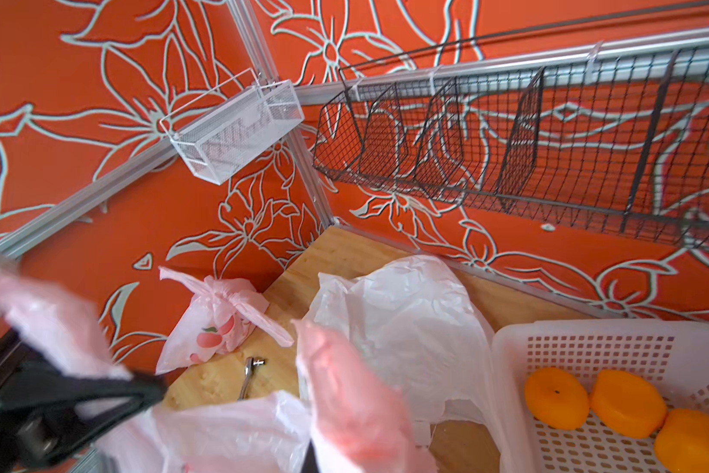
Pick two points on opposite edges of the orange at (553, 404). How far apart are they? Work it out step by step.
Actual size ≈ 7.5 cm
Edge pixels: (544, 423), (569, 373)
Size in the image = √((569 - 544)² + (423 - 373)²) = 56 px
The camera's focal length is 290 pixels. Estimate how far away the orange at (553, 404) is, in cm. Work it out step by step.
Depth = focal length × actual size / size in the image = 290 × 7.5 / 56 = 38.8 cm
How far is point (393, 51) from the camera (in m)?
0.492
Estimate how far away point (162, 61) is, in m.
0.589
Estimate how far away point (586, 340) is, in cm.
41.2
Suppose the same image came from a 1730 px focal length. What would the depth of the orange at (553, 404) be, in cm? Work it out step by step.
Depth = focal length × actual size / size in the image = 1730 × 7.5 / 56 = 231.7 cm
